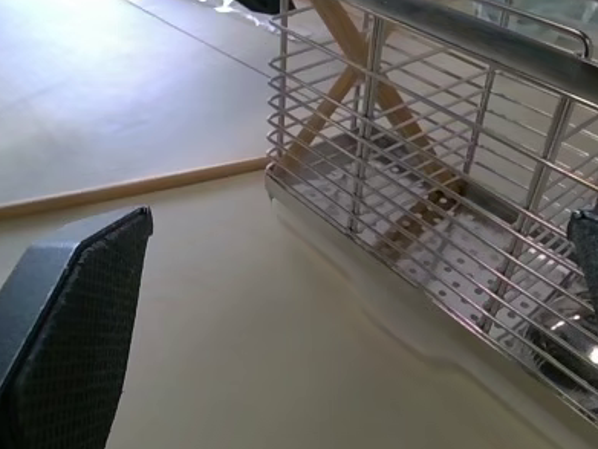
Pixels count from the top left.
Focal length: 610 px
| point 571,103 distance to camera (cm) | 18.3 |
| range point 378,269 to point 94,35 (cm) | 35.2 |
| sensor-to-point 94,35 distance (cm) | 50.4 |
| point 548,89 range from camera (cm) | 17.8 |
